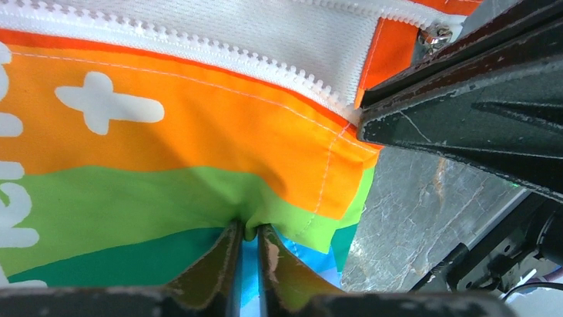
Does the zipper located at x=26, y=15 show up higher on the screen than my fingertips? yes
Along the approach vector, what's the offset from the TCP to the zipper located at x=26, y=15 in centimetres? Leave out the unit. 1.1
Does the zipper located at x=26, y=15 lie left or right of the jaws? left
